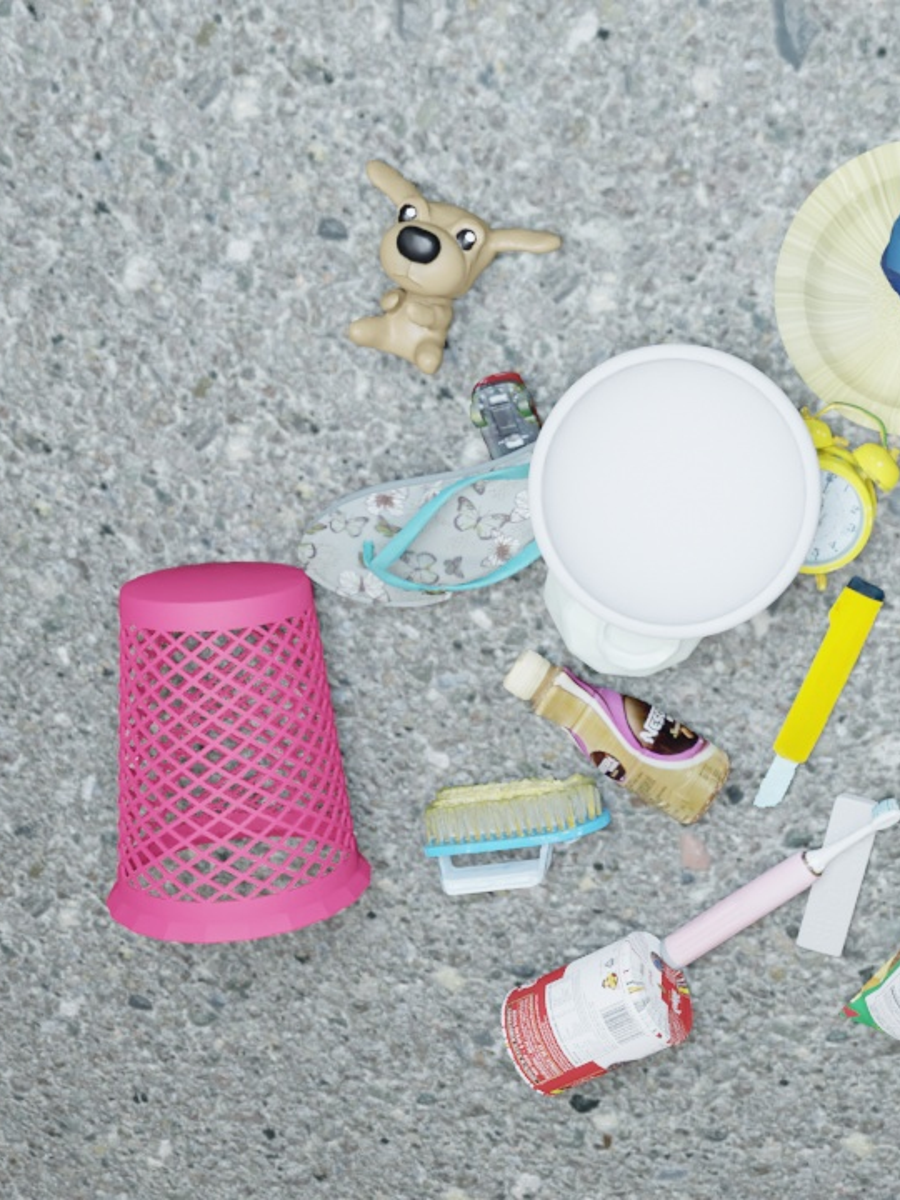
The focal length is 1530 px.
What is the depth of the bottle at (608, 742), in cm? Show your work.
Opposite edges: (514, 662), (715, 799)
Actual size across the line of sight: about 17.0 cm
Size in pixels = sqrt((715 - 514)^2 + (799 - 662)^2) = 243 px
Distance from the camera = focal length * actual size / size in pixels = 1530 * 17.0 / 243 = 107.0 cm
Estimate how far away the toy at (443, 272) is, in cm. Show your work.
Opposite edges: (366, 165), (560, 246)
Actual size across the line of sight: about 13.1 cm
Size in pixels = sqrt((560 - 366)^2 + (246 - 165)^2) = 210 px
Distance from the camera = focal length * actual size / size in pixels = 1530 * 13.1 / 210 = 95.4 cm
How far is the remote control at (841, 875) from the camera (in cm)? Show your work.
Opposite edges: (862, 797), (818, 952)
Actual size across the line of sight: about 11.7 cm
Size in pixels = sqrt((862 - 818)^2 + (952 - 797)^2) = 161 px
Distance from the camera = focal length * actual size / size in pixels = 1530 * 11.7 / 161 = 111.2 cm
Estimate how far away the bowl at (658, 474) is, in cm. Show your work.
Opposite edges: (678, 344), (678, 639)
Actual size across the line of sight: about 18.1 cm
Size in pixels = 639 - 344 = 295 px
Distance from the camera = focal length * actual size / size in pixels = 1530 * 18.1 / 295 = 93.9 cm
